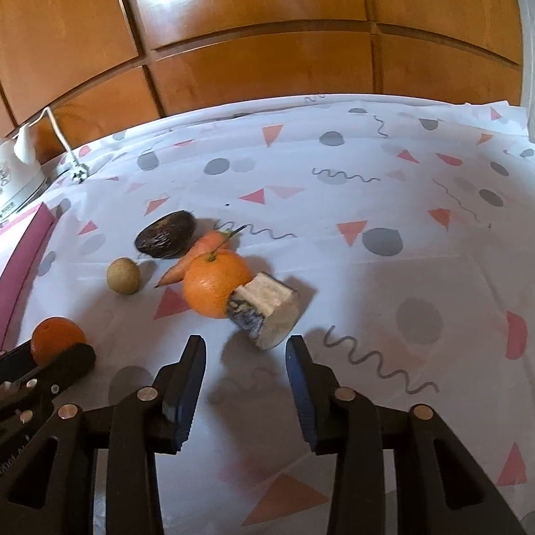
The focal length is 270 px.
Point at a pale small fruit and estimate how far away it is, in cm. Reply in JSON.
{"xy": [122, 273], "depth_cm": 17.2}
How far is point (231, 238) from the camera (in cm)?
19.9
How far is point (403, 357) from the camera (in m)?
0.11
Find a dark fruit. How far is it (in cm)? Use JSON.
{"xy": [166, 237], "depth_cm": 18.0}
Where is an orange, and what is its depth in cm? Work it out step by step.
Location: (210, 279)
Opposite edges: (194, 309), (234, 252)
Size in pixels = √((234 − 194)² + (309 − 252)²) = 70 px
Real size ≈ 3.8 cm
Depth = focal length × real size / size in pixels = 270 × 3.8 / 70 = 14.7 cm
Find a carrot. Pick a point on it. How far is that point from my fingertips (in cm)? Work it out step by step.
Where the fingertips would meet: at (246, 344), depth ≈ 12.9 cm
Carrot: at (215, 239), depth ≈ 17.9 cm
Ahead = object depth − fingertip depth = 17.9 − 12.9 = 5.0 cm
Right of the fingertips ≈ -2.0 cm
Down from the fingertips ≈ -5.6 cm
Distance = √(ahead² + right² + down²) = √(5.0² + (-2.0)² + (-5.6)²) = 7.8 cm
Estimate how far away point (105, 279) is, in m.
0.19
